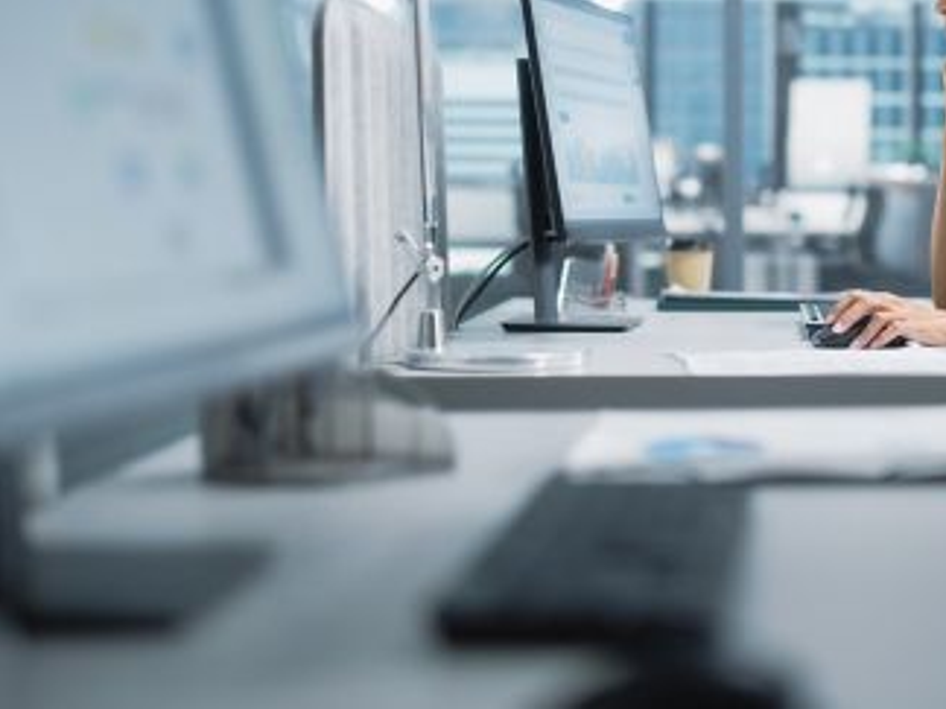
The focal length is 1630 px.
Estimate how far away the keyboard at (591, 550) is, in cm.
78.9
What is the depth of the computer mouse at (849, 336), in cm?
203.9
